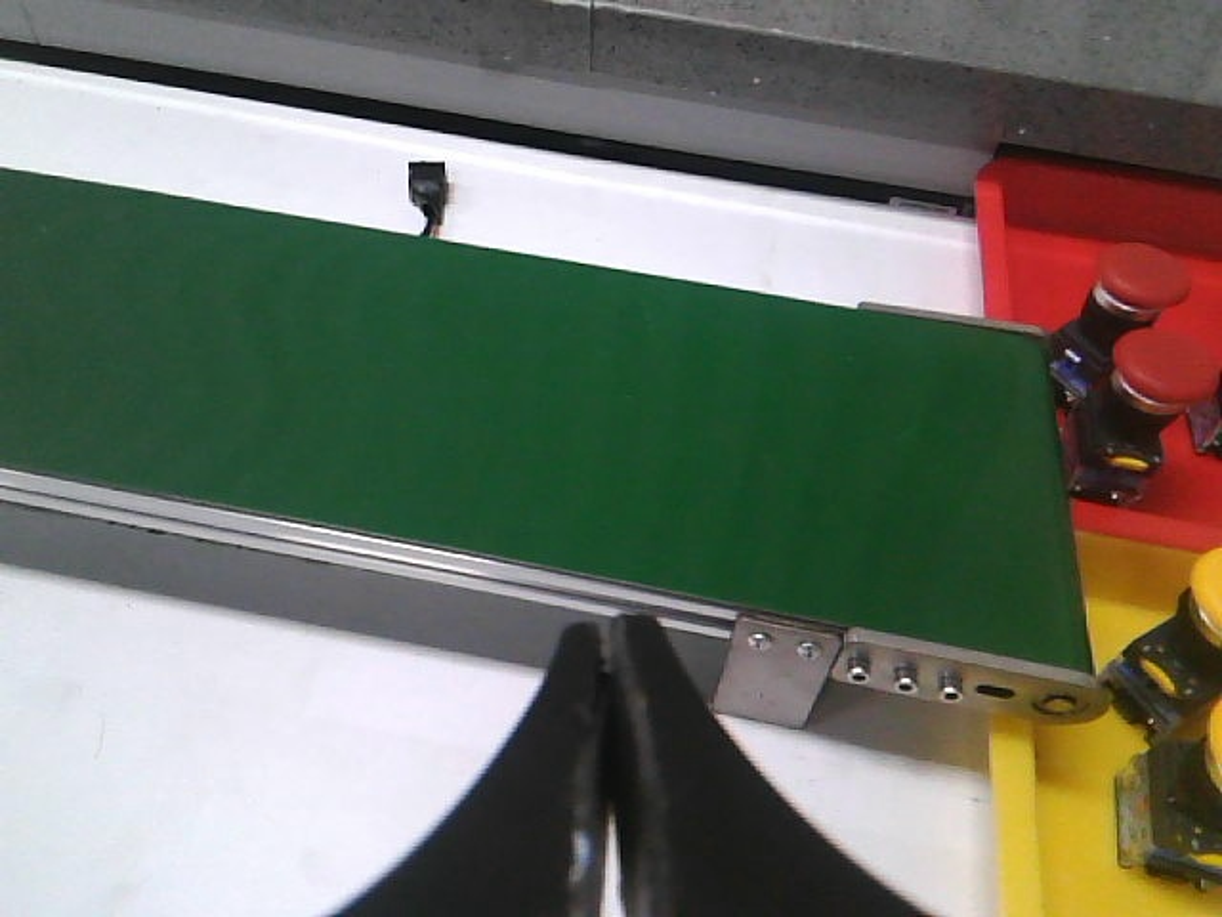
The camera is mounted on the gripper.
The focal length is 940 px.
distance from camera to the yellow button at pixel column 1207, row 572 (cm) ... 30.5
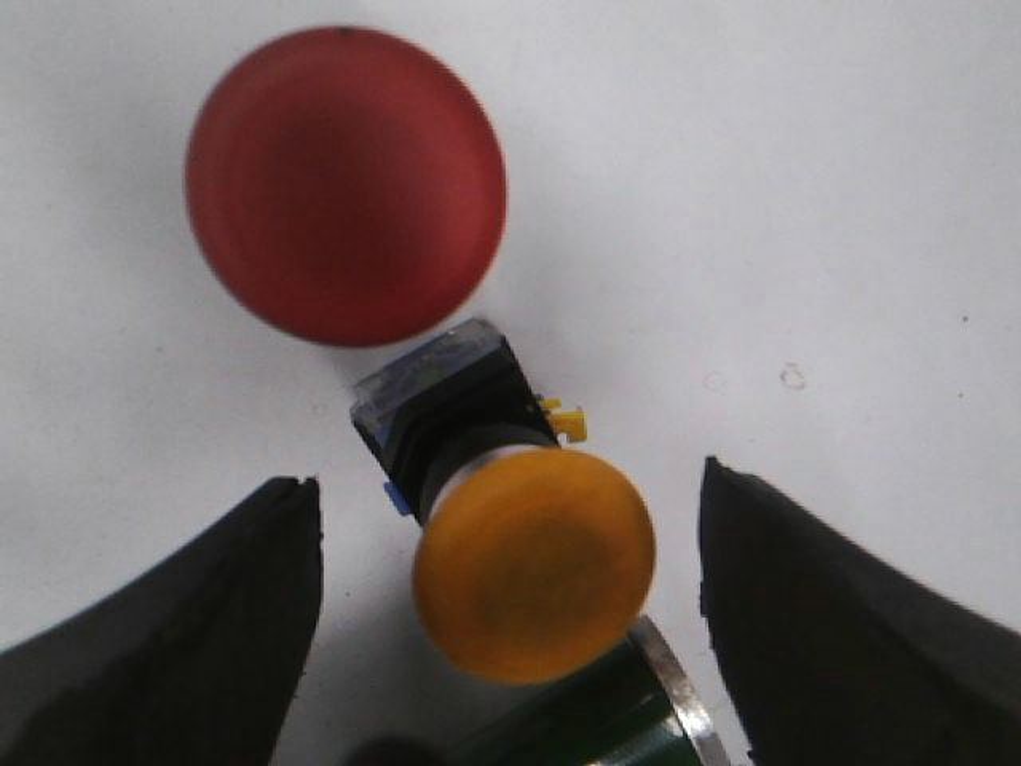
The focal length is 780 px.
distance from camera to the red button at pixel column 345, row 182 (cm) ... 9.2
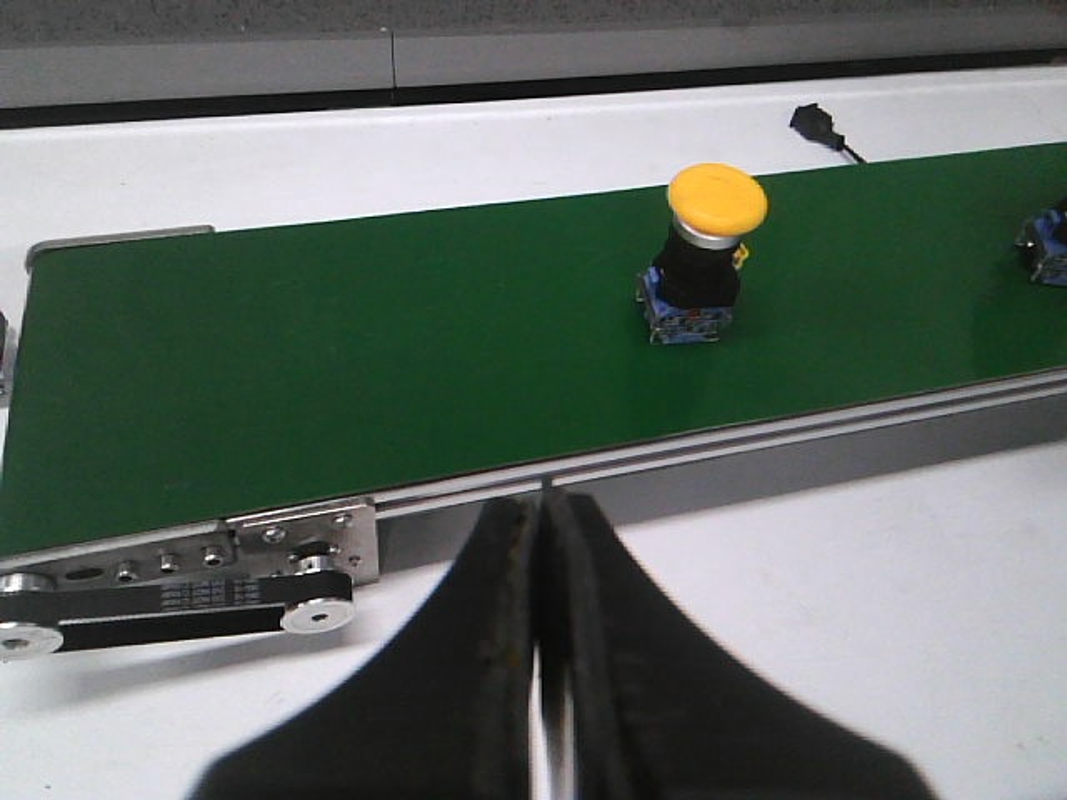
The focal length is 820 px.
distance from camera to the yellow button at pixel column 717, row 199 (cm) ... 30.4
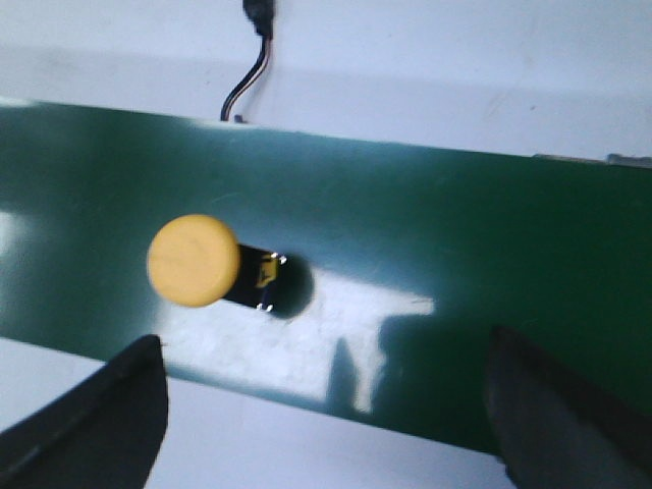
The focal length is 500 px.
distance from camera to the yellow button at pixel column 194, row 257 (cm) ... 14.9
